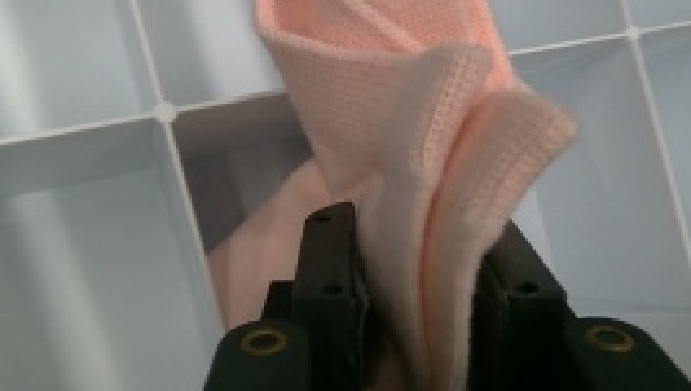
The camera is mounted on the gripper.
Prompt: Please tell me whether the surface at <319, 309> or the surface at <174, 45> is farther from the camera.
Response: The surface at <174, 45>

Prompt: Which one's nearer, the surface at <190, 172> or the surface at <684, 185>?
Response: The surface at <190, 172>

Prompt: If you stretched a string from the surface at <661, 29> straight to the surface at <653, 242>, how long would it be in inches?
Response: 2.2 inches

Prompt: Give an estimate of the distance between the surface at <684, 185> and the surface at <319, 309>. (in inches)
Response: 7.1 inches

Prompt: Camera-to-surface at <661, 29> range in inches?
Response: 5.8 inches

Prompt: Work out how far the surface at <174, 45> is from the surface at <190, 172>. (in inches)
Response: 1.4 inches

Prompt: Estimate the distance between the camera and the surface at <229, 84>. (in inches)
Response: 6.3 inches

Prompt: How far away does the surface at <653, 242> sit from the point where this was shot in inches?
Response: 5.9 inches

